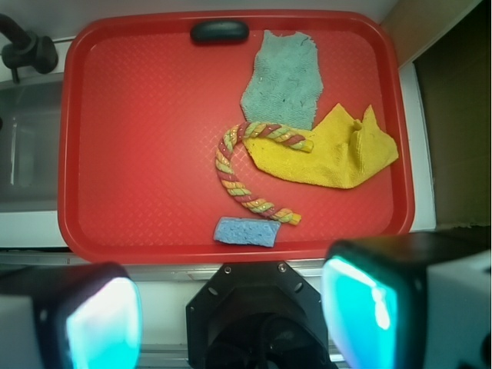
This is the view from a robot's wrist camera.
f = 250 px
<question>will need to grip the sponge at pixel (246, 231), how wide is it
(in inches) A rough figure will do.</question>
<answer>roughly 1 inch</answer>
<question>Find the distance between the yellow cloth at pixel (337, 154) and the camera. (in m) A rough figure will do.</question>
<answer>roughly 0.28 metres</answer>
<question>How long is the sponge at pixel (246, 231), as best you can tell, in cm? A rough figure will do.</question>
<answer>roughly 6 centimetres</answer>
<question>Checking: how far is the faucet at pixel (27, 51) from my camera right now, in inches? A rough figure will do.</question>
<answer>roughly 11 inches</answer>
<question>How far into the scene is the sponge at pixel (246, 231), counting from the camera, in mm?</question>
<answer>roughly 264 millimetres</answer>
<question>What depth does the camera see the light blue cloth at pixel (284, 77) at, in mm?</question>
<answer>roughly 295 millimetres</answer>
